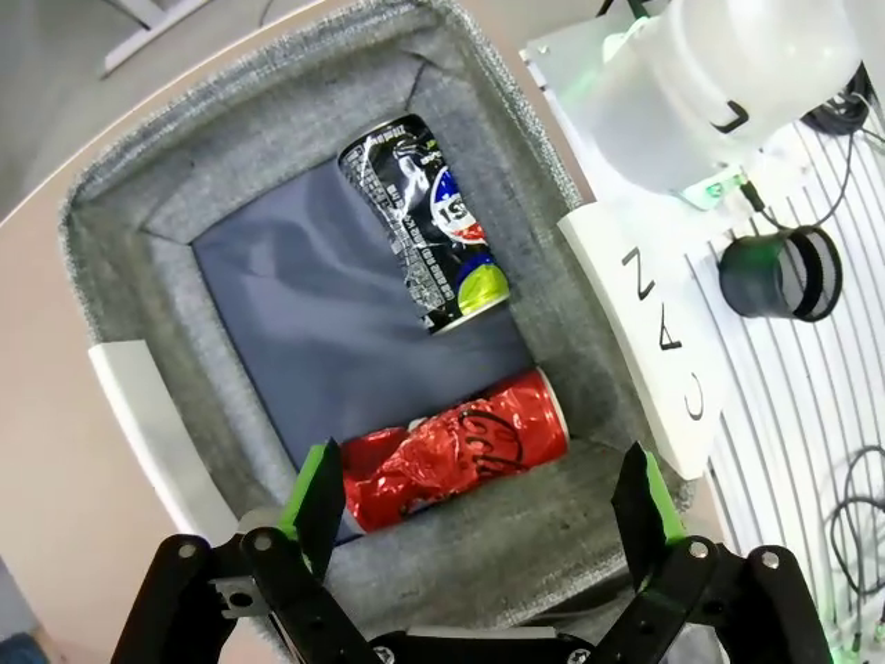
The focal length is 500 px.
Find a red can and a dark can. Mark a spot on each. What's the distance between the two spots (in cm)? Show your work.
Red can: pixel (457, 448), depth ≈ 25.1 cm
Dark can: pixel (430, 222), depth ≈ 24.2 cm
Difference across the image ≈ 11.4 cm
Depth difference = 25.1 − 24.2 = 0.9 cm
Straight-line distance = √(difference across the image² + depth difference²) = √(11.4² + 0.9²) = 11.4 cm
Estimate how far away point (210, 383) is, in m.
0.275
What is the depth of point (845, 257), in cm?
42.5
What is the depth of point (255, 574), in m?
0.090
